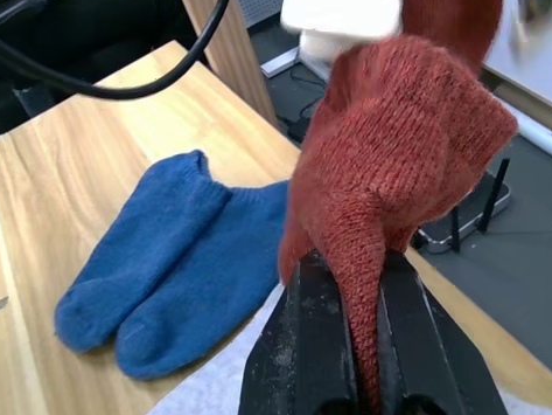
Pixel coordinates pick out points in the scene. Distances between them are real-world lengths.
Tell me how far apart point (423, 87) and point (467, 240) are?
105.3cm

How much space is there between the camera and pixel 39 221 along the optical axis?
0.423m

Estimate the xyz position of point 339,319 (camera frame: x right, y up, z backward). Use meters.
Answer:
(0.009, -0.016, -0.066)

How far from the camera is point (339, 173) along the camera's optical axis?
81 mm

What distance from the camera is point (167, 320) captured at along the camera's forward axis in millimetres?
292

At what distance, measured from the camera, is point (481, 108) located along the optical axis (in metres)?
0.084

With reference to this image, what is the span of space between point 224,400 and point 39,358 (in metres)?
0.146

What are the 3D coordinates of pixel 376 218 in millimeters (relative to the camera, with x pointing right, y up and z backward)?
(17, -2, -77)

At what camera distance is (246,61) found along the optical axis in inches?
19.48

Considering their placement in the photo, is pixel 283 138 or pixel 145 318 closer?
pixel 145 318

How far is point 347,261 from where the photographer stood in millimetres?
73

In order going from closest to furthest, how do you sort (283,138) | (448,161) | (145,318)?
(448,161)
(145,318)
(283,138)

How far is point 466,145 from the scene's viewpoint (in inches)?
3.40

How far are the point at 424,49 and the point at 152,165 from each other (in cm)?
34.4

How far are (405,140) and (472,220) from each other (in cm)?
104.3

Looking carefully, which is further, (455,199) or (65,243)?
(65,243)

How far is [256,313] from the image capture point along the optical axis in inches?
11.59
